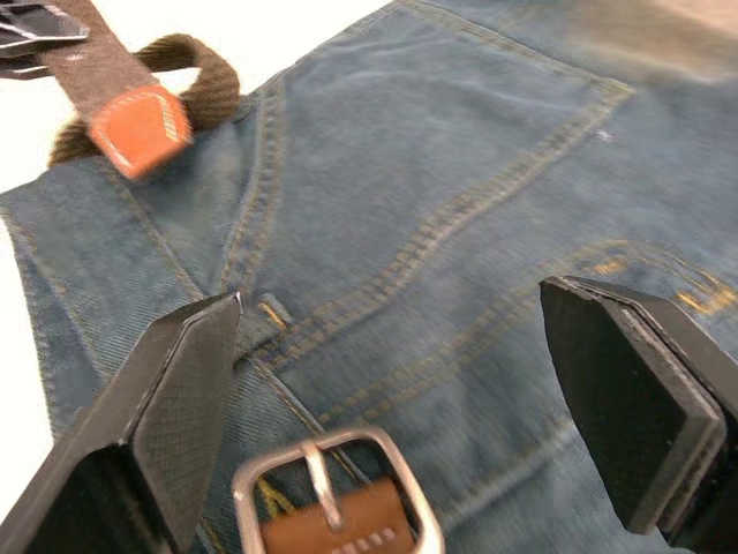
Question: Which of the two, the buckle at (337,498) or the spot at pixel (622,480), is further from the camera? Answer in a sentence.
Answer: The buckle at (337,498) is further away.

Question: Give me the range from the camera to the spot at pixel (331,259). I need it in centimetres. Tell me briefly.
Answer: Roughly 16.2 cm from the viewpoint.

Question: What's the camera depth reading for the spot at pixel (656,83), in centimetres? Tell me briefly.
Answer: Somewhere near 20.7 cm.

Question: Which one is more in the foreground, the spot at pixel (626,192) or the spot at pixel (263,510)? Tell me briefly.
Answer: The spot at pixel (263,510), it seems.

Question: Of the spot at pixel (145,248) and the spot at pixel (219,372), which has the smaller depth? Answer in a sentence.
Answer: It's the spot at pixel (219,372).

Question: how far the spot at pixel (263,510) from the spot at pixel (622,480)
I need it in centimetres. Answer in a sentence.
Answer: I'd say 8.4 cm.

